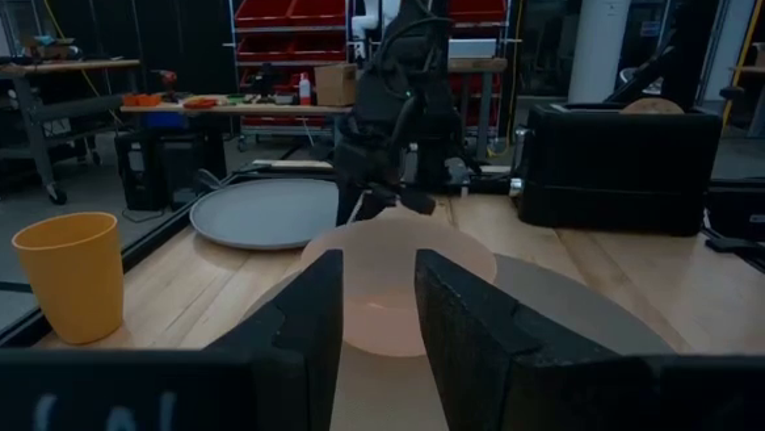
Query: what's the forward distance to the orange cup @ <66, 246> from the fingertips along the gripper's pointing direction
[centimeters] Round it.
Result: 21 centimeters.
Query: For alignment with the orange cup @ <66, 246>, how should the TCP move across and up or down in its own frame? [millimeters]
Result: Left 239 millimeters; down 97 millimeters.
